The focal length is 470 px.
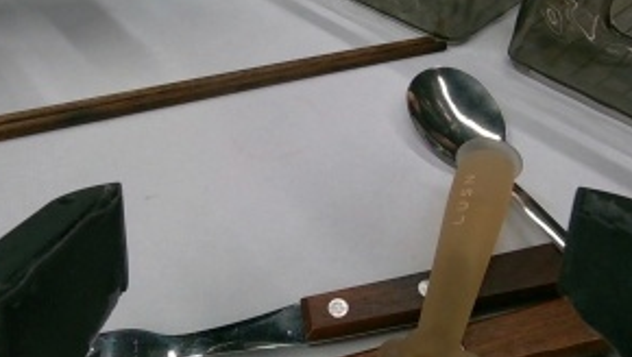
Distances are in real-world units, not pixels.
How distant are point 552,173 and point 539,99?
4.0cm

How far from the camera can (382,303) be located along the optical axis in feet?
0.446

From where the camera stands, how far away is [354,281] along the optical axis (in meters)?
0.148

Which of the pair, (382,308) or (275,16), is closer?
(382,308)

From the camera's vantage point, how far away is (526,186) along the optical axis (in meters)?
0.168

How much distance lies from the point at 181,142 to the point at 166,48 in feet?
0.245

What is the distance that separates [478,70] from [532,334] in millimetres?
122

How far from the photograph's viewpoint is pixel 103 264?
7.4 centimetres

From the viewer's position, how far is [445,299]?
0.124 meters

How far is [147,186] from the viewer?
7.11 inches

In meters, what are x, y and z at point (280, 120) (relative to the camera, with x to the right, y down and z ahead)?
(-0.015, -0.024, 0.199)

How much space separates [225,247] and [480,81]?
0.422 ft

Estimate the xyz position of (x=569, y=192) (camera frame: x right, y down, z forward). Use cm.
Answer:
(8.6, 0.5, 16.4)

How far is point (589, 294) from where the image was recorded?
88 millimetres

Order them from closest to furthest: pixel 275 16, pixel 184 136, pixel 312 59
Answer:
pixel 184 136, pixel 312 59, pixel 275 16

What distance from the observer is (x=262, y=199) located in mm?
172

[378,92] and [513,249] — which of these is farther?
[378,92]
